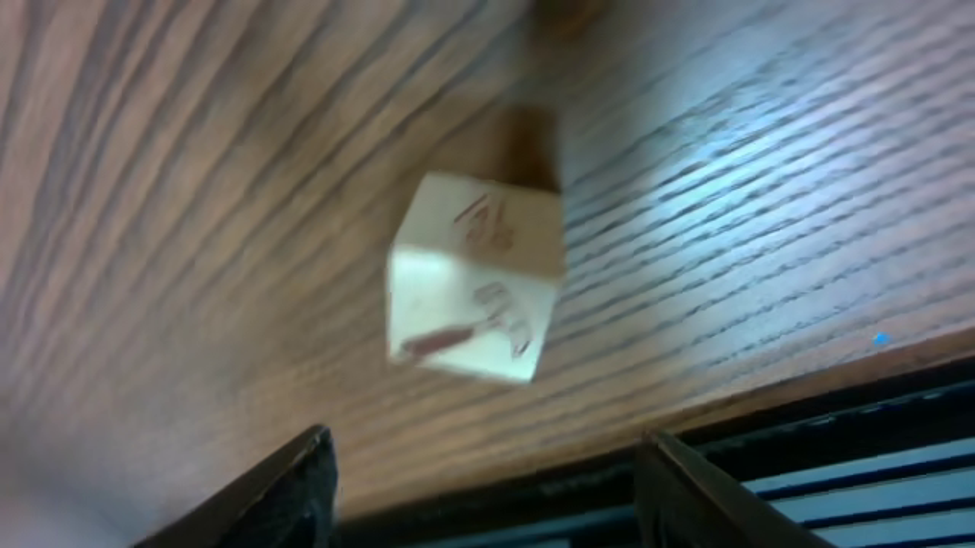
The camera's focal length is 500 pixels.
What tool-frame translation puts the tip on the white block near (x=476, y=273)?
1 millimetre left / 34 millimetres up / 8 millimetres forward
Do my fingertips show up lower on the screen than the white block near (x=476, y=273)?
yes
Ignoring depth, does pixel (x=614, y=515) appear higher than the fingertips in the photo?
no
